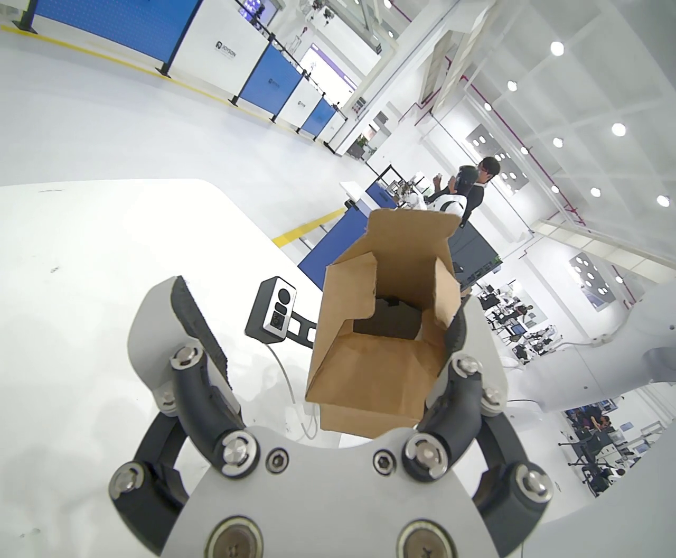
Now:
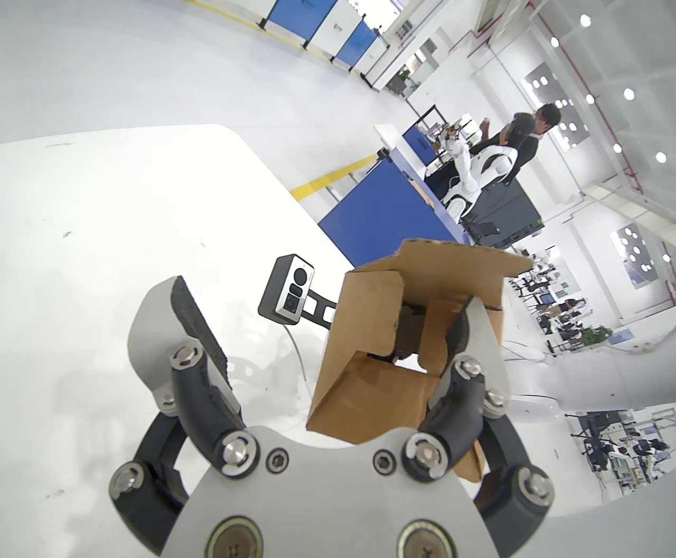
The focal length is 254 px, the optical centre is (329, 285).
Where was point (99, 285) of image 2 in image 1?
[83, 317]
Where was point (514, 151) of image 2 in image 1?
[464, 198]
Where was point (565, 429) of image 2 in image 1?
[561, 459]
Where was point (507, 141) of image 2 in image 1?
[457, 190]
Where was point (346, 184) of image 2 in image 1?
[318, 234]
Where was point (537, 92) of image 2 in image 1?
[478, 149]
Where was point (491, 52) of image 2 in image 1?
[434, 119]
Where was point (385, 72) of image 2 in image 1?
[345, 140]
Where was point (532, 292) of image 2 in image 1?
[503, 324]
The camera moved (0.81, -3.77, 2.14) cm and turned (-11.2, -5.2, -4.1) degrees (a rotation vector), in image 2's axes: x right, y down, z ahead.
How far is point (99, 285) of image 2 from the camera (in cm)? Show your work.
Same point in image 1: (83, 317)
Lens distortion: too large to triangulate
Estimated depth ≈ 27.6 cm
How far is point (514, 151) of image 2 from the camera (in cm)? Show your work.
Same point in image 1: (464, 198)
Lens distortion: too large to triangulate
Estimated depth ≈ 185.2 cm
